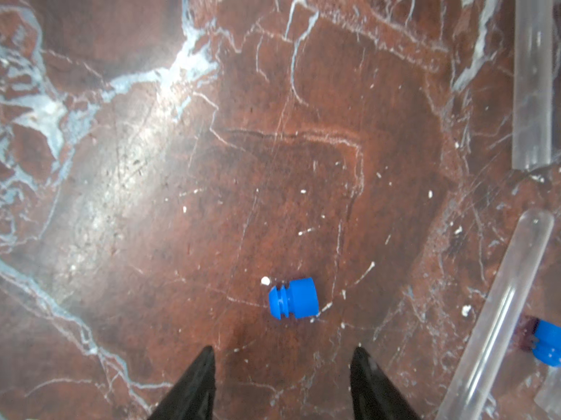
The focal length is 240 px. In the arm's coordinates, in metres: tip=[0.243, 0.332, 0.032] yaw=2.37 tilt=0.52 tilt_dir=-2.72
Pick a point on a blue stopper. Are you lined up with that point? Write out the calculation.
Blue stopper: at (295, 300)
Going straight down, the gripper lands at: (272, 332)
Error right in the image ≈ 0.008 m
Error up in the image ≈ 0.016 m
Image right, in the arm's axes = (cos(yaw), sin(yaw)) = (cos(2.37), sin(2.37)) = (-0.717, 0.697)
Image up, in the arm's axes = (-sin(yaw), cos(yaw)) = (-0.697, -0.717)
Move = error right × image right + error up × image up = 0.008 × (-0.717, 0.697) + 0.016 × (-0.697, -0.717) = (-0.017, -0.006) m
New position = tip + move = (0.243, 0.332) + (-0.017, -0.006) = (0.226, 0.326) m
Length of the move = √((-0.017)² + (-0.006)²) = 0.018 m
Lined up (within 0.02 m)? 0.018 < 0.02, so yes
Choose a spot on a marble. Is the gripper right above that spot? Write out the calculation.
Marble: at (191, 148)
Going straight down, the gripper lands at: (272, 332)
Error right in the image ≈ -0.039 m
Error up in the image ≈ 0.080 m
Image right, in the arm's axes = (cos(yaw), sin(yaw)) = (cos(2.37), sin(2.37)) = (-0.717, 0.697)
Image up, in the arm's axes = (-sin(yaw), cos(yaw)) = (-0.697, -0.717)
Move = error right × image right + error up × image up = -0.039 × (-0.717, 0.697) + 0.080 × (-0.697, -0.717) = (-0.028, -0.085) m
New position = tip + move = (0.243, 0.332) + (-0.028, -0.085) = (0.215, 0.247) m
Length of the move = √((-0.028)² + (-0.085)²) = 0.089 m
Lined up (within 0.02 m)? 0.089 ≥ 0.02, so no
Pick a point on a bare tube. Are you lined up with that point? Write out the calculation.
Bare tube: at (483, 354)
Going straight down, the gripper lands at: (272, 332)
Error right in the image ≈ 0.112 m
Error up in the image ≈ -0.016 m
Image right, in the arm's axes = (cos(yaw), sin(yaw)) = (cos(2.37), sin(2.37)) = (-0.717, 0.697)
Image up, in the arm's axes = (-sin(yaw), cos(yaw)) = (-0.697, -0.717)
Move = error right × image right + error up × image up = 0.112 × (-0.717, 0.697) + (-0.016) × (-0.697, -0.717) = (-0.069, 0.090) m
New position = tip + move = (0.243, 0.332) + (-0.069, 0.090) = (0.174, 0.422) m
Length of the move = √((-0.069)² + 0.090²) = 0.113 m
Lined up (within 0.02 m)? 0.113 ≥ 0.02, so no
